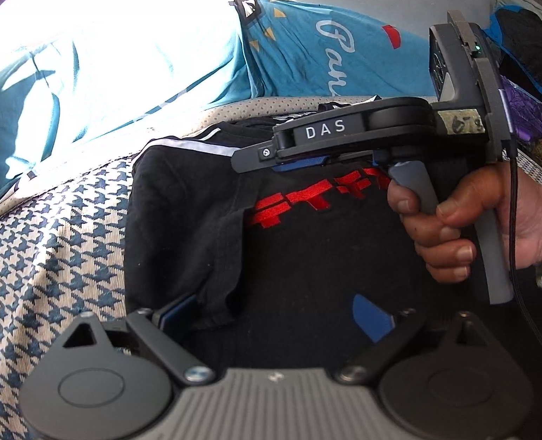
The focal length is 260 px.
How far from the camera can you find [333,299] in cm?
16.1

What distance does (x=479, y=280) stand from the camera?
6.86 inches

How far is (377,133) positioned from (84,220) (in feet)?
0.777

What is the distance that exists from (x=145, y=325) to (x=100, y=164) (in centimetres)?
24.8

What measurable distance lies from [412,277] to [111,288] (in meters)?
0.223

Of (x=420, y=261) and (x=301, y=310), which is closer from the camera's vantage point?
(x=301, y=310)

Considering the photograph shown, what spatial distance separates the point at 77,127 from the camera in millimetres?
242

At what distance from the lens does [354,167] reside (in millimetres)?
253

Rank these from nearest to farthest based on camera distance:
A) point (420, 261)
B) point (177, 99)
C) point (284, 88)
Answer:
1. point (420, 261)
2. point (177, 99)
3. point (284, 88)

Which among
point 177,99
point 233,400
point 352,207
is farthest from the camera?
point 177,99

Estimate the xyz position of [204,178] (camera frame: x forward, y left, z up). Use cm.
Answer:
(21.4, 5.6, 3.5)

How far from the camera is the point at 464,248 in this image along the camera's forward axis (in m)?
0.119

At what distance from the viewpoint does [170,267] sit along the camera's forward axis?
0.166 meters

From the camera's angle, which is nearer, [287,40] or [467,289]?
[467,289]

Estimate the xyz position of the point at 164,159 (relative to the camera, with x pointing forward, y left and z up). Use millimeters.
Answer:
(209, 91, 53)

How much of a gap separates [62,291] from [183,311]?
0.404 ft

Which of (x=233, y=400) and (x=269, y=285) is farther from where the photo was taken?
(x=269, y=285)

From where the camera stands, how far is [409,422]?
3.6cm

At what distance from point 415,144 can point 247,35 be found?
291 millimetres

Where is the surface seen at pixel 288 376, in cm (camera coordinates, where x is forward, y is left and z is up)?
(5.7, -0.4, -3.9)

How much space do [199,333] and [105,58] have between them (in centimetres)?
31.8

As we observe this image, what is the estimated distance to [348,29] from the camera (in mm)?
355

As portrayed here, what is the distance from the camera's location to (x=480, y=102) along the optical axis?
0.316 feet
